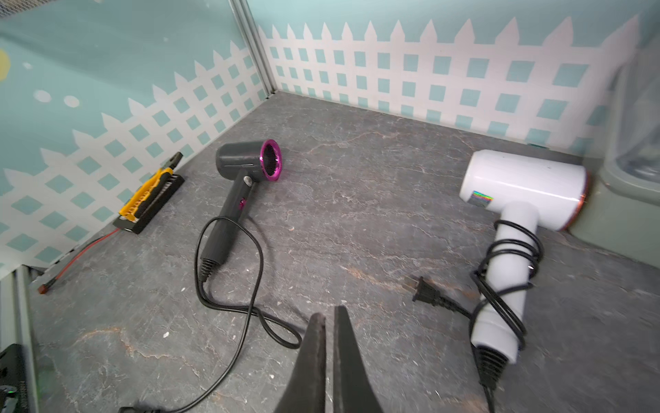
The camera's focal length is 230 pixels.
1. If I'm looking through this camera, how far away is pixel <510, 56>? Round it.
36 centimetres
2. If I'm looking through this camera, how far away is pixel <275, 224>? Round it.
40 centimetres
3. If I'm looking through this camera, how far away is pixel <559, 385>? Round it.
21 centimetres
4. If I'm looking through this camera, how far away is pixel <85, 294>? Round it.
40 centimetres
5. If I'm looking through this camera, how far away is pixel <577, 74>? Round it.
33 centimetres
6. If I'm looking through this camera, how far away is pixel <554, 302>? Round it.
25 centimetres
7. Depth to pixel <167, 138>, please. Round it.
61 centimetres
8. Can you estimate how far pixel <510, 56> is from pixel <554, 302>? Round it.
34 centimetres
